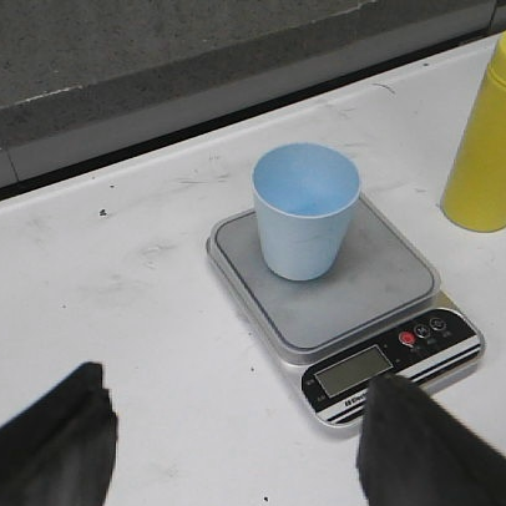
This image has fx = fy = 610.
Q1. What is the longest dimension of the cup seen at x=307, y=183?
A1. 9.9 centimeters

